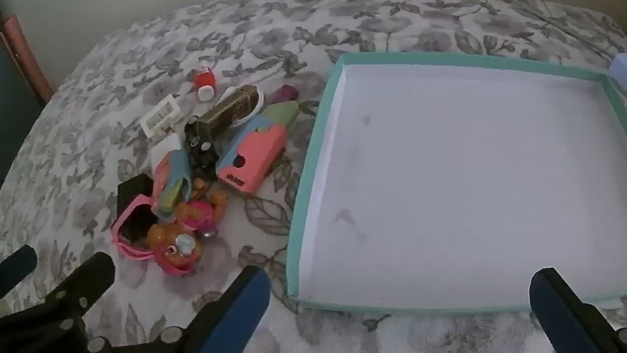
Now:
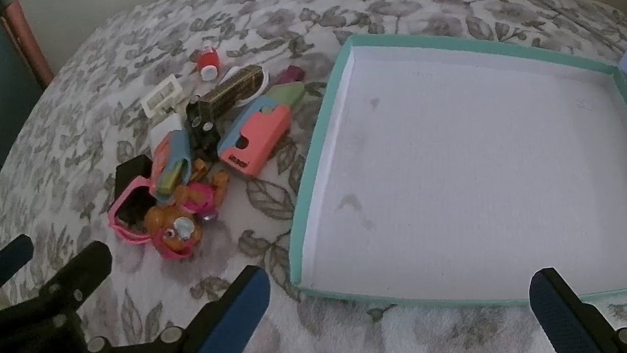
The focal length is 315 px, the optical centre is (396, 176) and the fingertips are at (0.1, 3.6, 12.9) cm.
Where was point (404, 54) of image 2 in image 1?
[395, 71]
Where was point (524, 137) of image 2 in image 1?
[513, 148]
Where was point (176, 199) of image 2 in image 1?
[176, 217]
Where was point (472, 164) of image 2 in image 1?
[462, 176]
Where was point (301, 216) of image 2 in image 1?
[297, 231]
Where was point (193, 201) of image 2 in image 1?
[194, 219]
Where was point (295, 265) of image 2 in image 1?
[292, 278]
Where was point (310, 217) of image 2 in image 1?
[306, 231]
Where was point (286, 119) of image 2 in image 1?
[282, 138]
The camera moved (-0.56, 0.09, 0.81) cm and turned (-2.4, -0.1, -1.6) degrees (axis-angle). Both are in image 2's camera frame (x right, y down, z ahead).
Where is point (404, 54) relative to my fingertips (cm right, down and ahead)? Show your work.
Same point in image 1: (395, 71)
Lens distortion: small
Corrected for the turn = (395, 71) rotated by (2.4, 0.1, 1.6) degrees = (399, 56)
Parallax in x = 399 - 404 = -5 px, too small to triangulate
Depth by eye ≈ 29.3 cm
Right of the camera ≈ 0.8 cm
Down from the camera ≈ -12.0 cm
From the fingertips = (right, down, depth) - fingertips = (0.8, -12.0, 29.3) - (0.1, 3.6, 12.9) = (0.7, -15.6, 16.4) cm
Between the fingers? no
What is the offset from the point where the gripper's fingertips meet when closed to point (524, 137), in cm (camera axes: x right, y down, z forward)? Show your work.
Same point in image 1: (513, 148)
Lens distortion: small
Corrected for the turn = (513, 148) rotated by (2.4, 0.1, 1.6) degrees = (515, 138)
Parallax in x = 515 - 524 = -9 px, too small to triangulate
Depth by eye ≈ 25.1 cm
Right of the camera ≈ 10.9 cm
Down from the camera ≈ -3.3 cm
From the fingertips = (right, down, depth) - fingertips = (10.9, -3.3, 25.1) - (0.1, 3.6, 12.9) = (10.8, -6.9, 12.2) cm
Between the fingers? no
